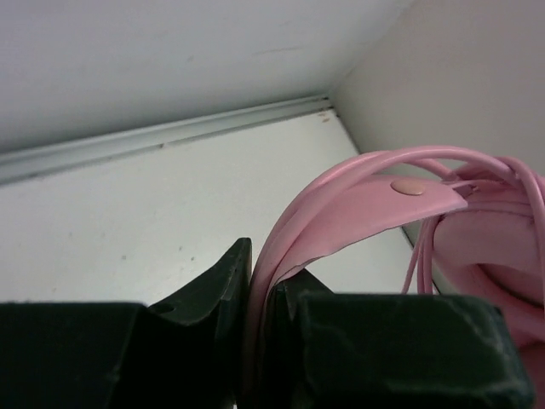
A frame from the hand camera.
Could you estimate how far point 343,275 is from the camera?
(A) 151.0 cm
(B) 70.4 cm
B
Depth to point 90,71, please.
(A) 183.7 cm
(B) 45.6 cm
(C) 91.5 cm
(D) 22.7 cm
B
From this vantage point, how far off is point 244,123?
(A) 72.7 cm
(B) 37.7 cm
A
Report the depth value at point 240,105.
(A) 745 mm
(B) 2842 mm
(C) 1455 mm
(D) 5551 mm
A
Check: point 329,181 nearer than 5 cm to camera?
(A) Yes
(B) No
B
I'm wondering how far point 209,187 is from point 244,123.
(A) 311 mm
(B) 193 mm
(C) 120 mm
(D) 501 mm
B
